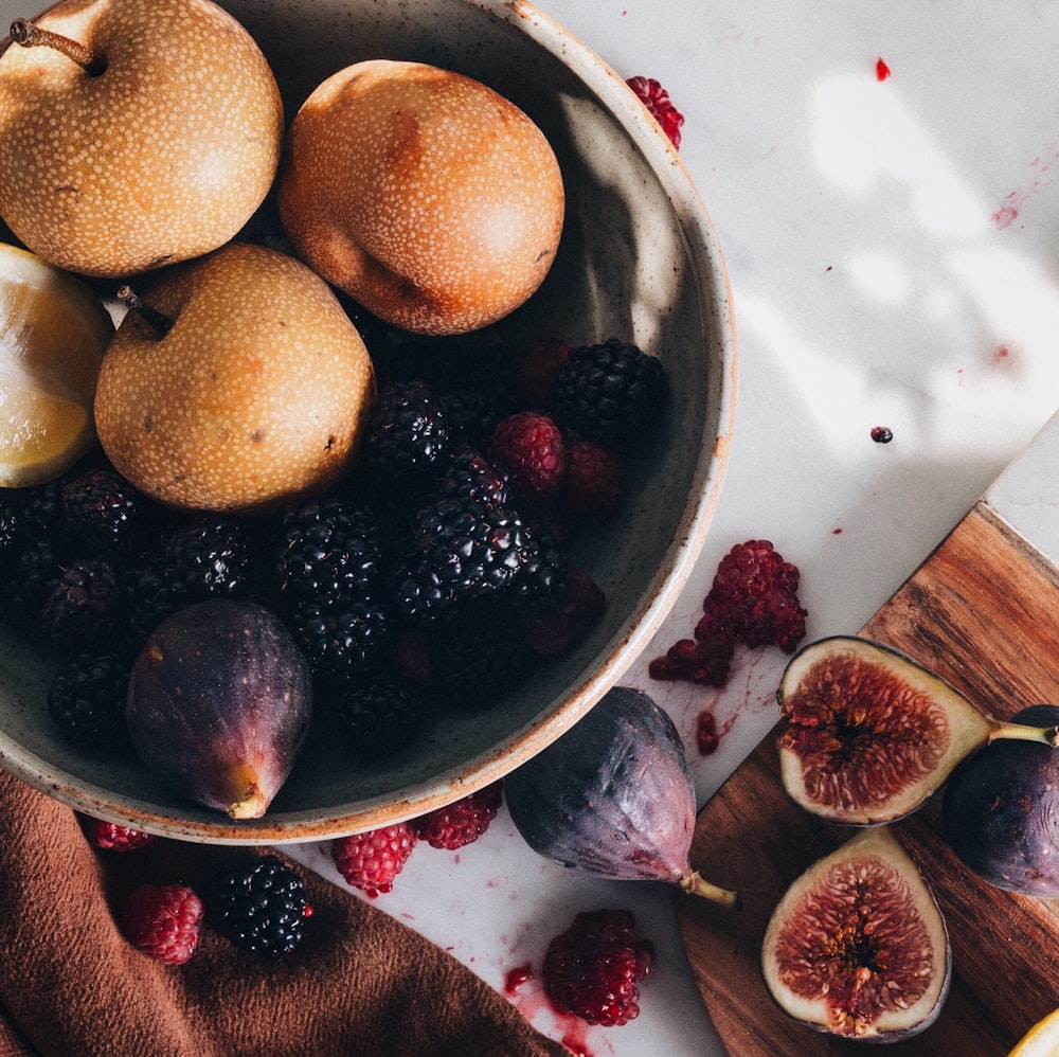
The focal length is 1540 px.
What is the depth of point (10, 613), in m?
0.353
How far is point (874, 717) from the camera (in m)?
0.393
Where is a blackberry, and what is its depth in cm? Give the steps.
Position in the image: (459, 556)
Edges: (394, 595), (520, 518)
Size in pixels = √((520 − 394)² + (595 − 518)²) = 148 px
Real size ≈ 3.2 cm
Depth = focal length × real size / size in pixels = 1540 × 3.2 / 148 = 33.3 cm
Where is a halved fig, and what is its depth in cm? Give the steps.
Position in the image: (859, 945)
Edges: (859, 1038), (861, 830)
Size in pixels = √((861 − 859)² + (1038 − 830)²) = 208 px
Real size ≈ 5.2 cm
Depth = focal length × real size / size in pixels = 1540 × 5.2 / 208 = 38.5 cm
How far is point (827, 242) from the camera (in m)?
0.418
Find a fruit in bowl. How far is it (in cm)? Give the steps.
Position in the image: (420, 195)
Edges: (300, 110), (543, 278)
Size in pixels = √((543 − 300)² + (278 − 110)²) = 295 px
Real size ≈ 6.4 cm
Depth = focal length × real size / size in pixels = 1540 × 6.4 / 295 = 33.4 cm
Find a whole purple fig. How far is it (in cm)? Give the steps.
Position in the image: (614, 796)
Edges: (553, 741), (737, 905)
Size in pixels = √((737 − 553)² + (905 − 741)²) = 246 px
Real size ≈ 6.1 cm
Depth = focal length × real size / size in pixels = 1540 × 6.1 / 246 = 38.2 cm
